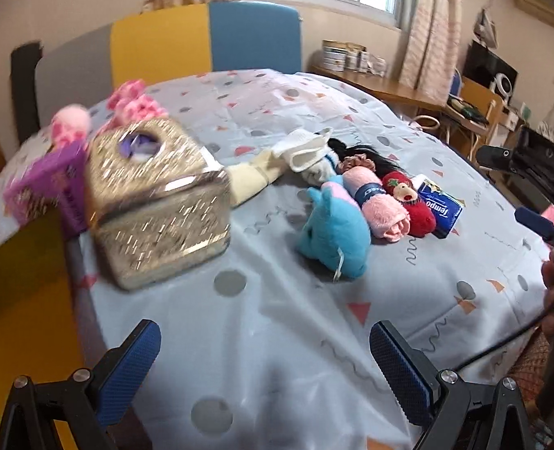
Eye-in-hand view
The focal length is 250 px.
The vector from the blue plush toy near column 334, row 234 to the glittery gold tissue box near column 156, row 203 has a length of 14.3 cm.
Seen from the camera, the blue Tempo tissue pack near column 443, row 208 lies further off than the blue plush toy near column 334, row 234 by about 8.7 cm.
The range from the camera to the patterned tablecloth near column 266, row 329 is 19.2 cm.
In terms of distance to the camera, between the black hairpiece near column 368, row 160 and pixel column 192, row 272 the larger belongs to the black hairpiece near column 368, row 160.
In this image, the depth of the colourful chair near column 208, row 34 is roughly 71.4 cm.
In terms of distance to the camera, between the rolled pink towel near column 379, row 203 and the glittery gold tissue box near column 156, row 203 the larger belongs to the rolled pink towel.
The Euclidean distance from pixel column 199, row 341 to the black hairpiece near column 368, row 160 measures 31.4 cm.
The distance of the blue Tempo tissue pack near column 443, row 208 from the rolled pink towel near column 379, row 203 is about 11.3 cm.
